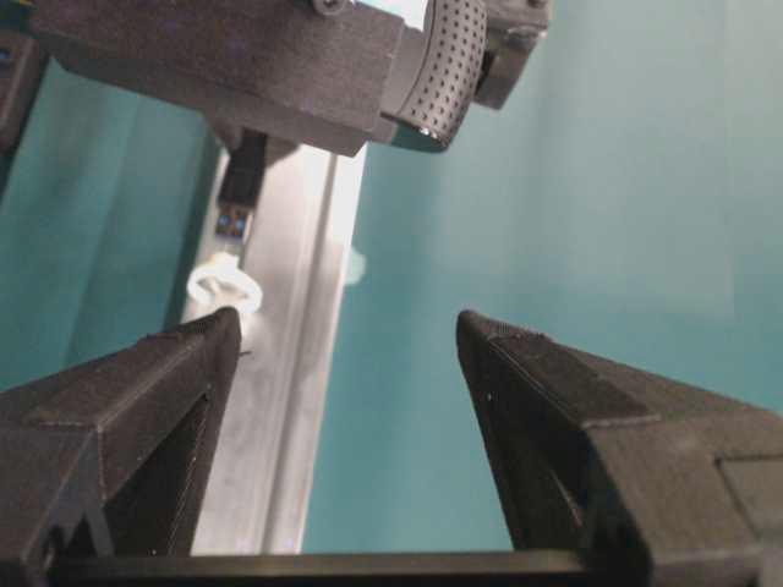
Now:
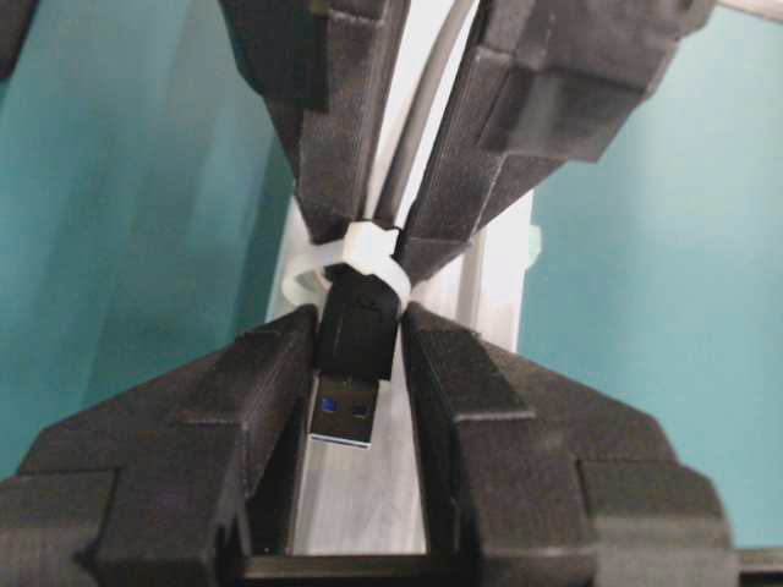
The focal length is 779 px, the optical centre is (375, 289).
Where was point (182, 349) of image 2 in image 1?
[128, 330]
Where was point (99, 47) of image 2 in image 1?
[75, 134]
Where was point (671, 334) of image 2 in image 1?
[437, 328]
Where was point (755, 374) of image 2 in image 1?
hidden
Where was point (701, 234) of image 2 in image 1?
[461, 266]
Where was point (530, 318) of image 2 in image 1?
[349, 316]
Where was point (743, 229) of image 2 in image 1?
[488, 263]
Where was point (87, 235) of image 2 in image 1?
[67, 258]
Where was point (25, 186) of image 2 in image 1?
[25, 225]
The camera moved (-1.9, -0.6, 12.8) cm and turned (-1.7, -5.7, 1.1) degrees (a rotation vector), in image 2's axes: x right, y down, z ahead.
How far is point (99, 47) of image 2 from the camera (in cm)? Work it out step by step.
Match in image 1: (75, 134)
Lens distortion: small
With the camera's turn undone = (75, 134) rotated by (1.7, 5.7, -1.1) degrees = (156, 120)
Shift in y = 120 - 47 = 73 px
Pixels from centre = 120 - 289 = -169 px
Depth = (focal length * move down - pixels from centre * move ahead) / shift = (779 * (-0.6) - (-169) * 12.8) / 73 = (-467.4 - (-2163.2)) / 73 = 1695.8 / 73 = 23.2 cm
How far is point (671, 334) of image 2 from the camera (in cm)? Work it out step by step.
Match in image 1: (437, 328)
Lens distortion: small
With the camera's turn undone = (437, 328) rotated by (1.7, 5.7, -1.1) degrees = (516, 303)
Shift in x = 516 - 671 = -155 px
Pixels from centre = 516 - 375 = 141 px
Depth = (focal length * move right - pixels from centre * move ahead) / shift = (779 * (-1.9) - 141 * 12.8) / (-155) = (-1480.1 - 1804.8) / (-155) = -3284.9 / (-155) = 21.2 cm
